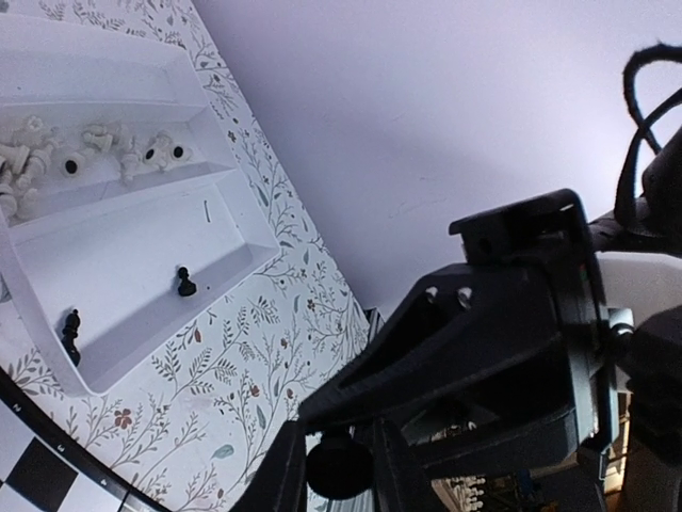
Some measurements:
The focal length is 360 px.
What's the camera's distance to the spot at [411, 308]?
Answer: 13.4 cm
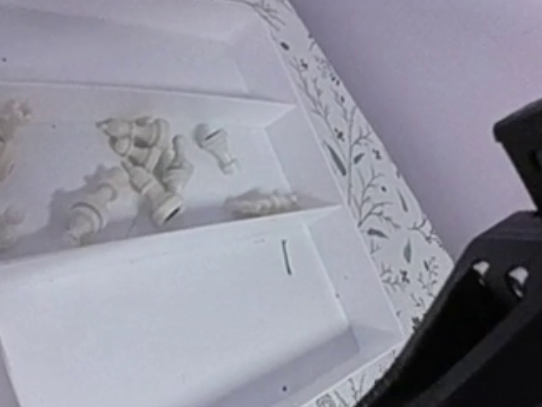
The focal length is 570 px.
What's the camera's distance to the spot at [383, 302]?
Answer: 38.1 cm
